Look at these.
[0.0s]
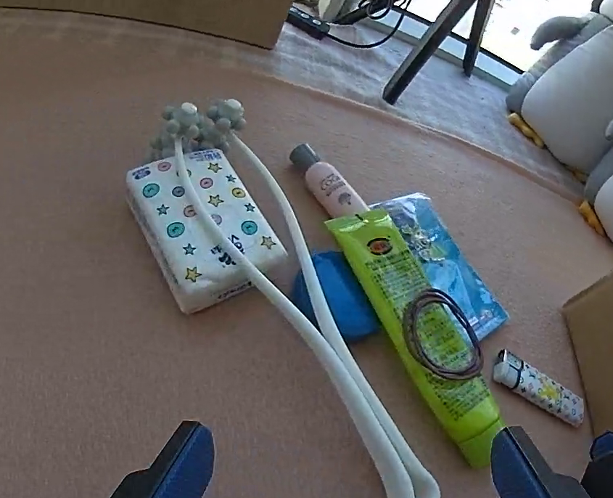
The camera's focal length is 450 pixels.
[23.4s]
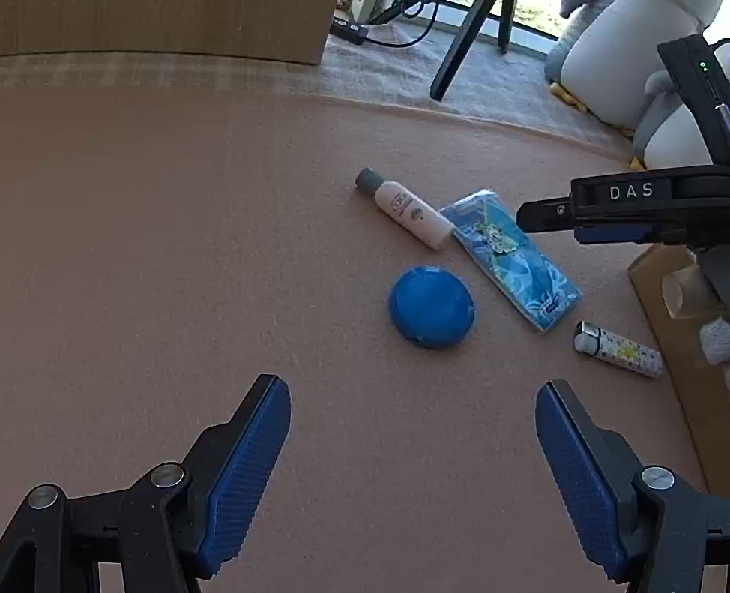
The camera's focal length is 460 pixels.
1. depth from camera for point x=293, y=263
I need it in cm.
~26.4 cm
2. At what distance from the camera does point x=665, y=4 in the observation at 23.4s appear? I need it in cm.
~35.7 cm
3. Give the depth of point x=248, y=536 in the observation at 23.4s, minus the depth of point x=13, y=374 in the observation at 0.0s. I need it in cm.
2.8 cm
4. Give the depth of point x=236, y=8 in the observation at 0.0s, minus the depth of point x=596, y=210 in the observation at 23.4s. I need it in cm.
14.1 cm
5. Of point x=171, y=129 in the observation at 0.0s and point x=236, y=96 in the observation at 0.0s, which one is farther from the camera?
point x=236, y=96 in the observation at 0.0s
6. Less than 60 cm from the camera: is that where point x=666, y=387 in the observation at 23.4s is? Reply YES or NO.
YES
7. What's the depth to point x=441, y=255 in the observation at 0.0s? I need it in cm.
~27.9 cm
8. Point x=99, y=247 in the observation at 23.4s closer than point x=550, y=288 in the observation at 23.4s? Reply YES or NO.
YES
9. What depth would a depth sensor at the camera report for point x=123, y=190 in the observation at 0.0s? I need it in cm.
~23.0 cm
